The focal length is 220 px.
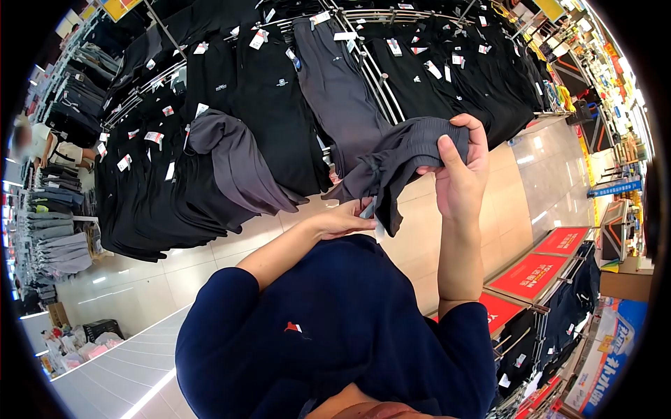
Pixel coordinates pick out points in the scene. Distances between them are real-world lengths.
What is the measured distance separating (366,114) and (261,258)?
62.1cm

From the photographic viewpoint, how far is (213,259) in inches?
54.11

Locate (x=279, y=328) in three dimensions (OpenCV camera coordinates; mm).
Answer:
(-67, 149, 234)

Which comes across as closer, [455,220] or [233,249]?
[455,220]

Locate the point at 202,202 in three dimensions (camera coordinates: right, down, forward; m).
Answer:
(-0.441, -0.024, 0.633)

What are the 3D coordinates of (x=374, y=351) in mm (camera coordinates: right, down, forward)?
(51, 174, 220)

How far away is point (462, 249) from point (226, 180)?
25.67 inches

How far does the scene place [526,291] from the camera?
94.9 centimetres

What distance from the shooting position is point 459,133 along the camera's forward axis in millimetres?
205

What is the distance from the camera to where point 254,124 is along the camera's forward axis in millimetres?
705

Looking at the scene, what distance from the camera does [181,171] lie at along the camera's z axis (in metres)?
0.657

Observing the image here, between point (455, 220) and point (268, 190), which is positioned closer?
point (455, 220)

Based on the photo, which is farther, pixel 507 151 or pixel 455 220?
pixel 507 151

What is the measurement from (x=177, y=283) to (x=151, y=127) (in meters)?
1.335

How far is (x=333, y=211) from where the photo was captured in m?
0.413

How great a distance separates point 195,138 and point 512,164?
2.485 m

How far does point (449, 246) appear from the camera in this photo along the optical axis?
0.285 meters

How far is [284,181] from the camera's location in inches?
26.68

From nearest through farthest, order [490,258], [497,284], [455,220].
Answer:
1. [455,220]
2. [497,284]
3. [490,258]

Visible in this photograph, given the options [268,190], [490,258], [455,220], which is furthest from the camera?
[490,258]

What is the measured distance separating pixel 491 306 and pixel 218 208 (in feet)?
5.417

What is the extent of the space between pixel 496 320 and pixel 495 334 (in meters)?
0.114

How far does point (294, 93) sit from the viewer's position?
2.413ft
